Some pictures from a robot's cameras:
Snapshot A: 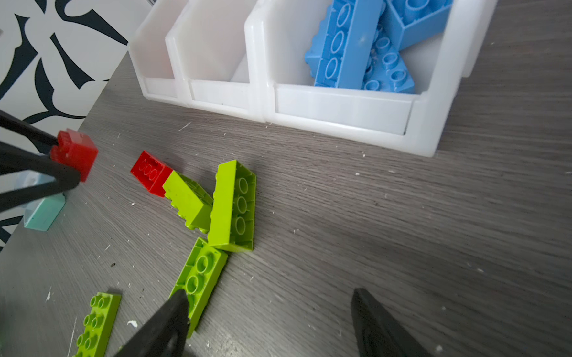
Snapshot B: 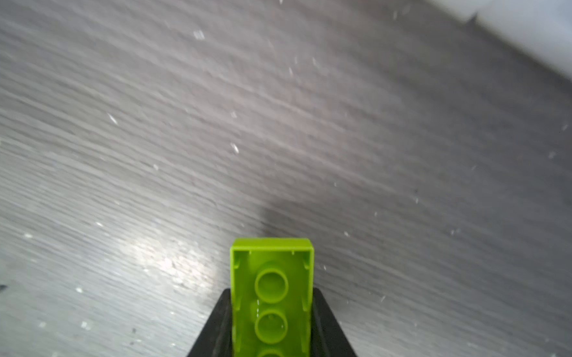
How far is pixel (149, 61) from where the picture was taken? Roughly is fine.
I'd say 101 mm.
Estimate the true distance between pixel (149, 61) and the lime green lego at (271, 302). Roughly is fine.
They're about 115 mm apart.
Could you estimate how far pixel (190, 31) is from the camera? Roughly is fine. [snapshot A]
It's 219 mm away.
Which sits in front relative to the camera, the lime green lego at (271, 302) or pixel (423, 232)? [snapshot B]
Should be the lime green lego at (271, 302).
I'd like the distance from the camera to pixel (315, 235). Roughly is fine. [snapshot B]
Roughly 111 mm.
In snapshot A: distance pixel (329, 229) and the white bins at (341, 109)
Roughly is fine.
I'd say 76 mm.
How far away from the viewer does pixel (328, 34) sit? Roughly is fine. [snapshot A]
Depth: 161 mm.
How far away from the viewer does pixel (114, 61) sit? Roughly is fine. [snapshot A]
Pixel (114, 61) sits about 574 mm away.
